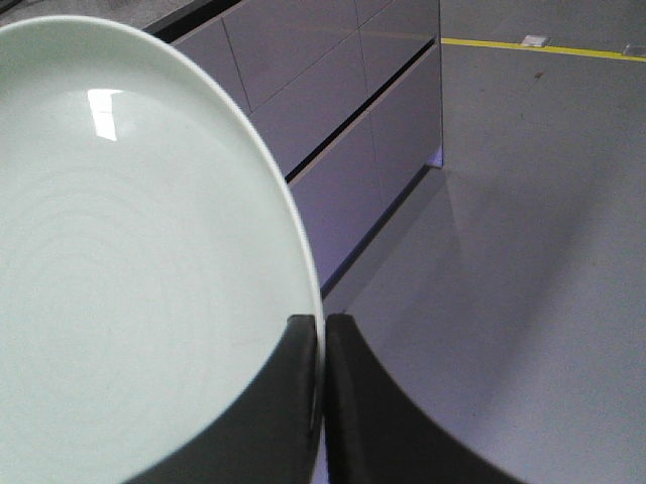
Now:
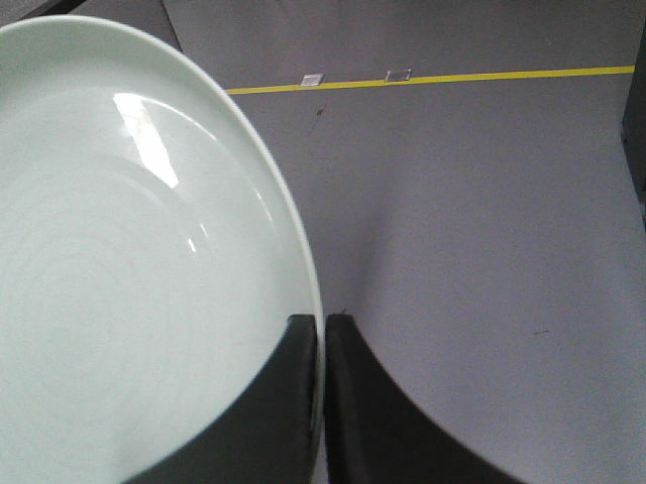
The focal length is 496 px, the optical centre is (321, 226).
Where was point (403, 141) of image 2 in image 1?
[631, 123]
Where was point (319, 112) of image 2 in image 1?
[538, 75]
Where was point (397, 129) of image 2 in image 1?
[626, 109]
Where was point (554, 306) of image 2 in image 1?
out of view
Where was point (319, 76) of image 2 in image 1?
[544, 38]
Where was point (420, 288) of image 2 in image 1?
[623, 277]
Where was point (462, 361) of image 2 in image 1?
out of view
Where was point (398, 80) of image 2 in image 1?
[638, 56]
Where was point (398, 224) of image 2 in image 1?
[609, 207]
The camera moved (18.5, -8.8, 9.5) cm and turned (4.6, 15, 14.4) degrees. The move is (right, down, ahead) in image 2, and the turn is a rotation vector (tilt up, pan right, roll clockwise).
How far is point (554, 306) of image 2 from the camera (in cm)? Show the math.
In image 1: out of view, so can't triangulate
Depth ≈ 130.3 cm
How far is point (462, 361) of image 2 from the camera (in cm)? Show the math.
In image 1: out of view, so can't triangulate
Depth ≈ 124.0 cm
